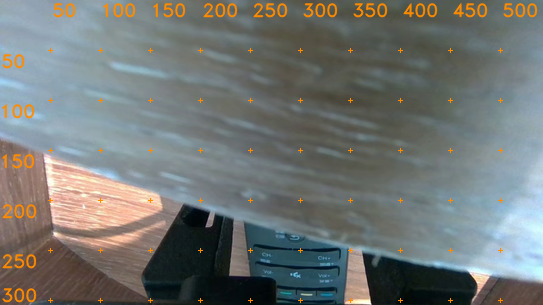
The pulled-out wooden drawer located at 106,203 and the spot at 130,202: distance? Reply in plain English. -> My estimate is 0.013 m.
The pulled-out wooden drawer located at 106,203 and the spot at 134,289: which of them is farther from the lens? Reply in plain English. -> the spot at 134,289
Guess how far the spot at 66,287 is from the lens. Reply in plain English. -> Looks like 0.148 m.
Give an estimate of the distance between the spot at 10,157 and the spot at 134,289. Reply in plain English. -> The distance is about 0.101 m.
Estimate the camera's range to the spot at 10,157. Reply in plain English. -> Roughly 0.122 m.
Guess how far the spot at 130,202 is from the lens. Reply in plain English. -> Maybe 0.147 m.
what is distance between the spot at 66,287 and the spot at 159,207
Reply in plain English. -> Estimated: 0.068 m.
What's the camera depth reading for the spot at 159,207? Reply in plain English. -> Around 0.147 m.
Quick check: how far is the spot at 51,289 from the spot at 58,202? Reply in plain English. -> It's about 0.045 m.
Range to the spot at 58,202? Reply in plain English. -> 0.149 m from the camera.
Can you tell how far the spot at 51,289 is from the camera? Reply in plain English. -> Close to 0.143 m.
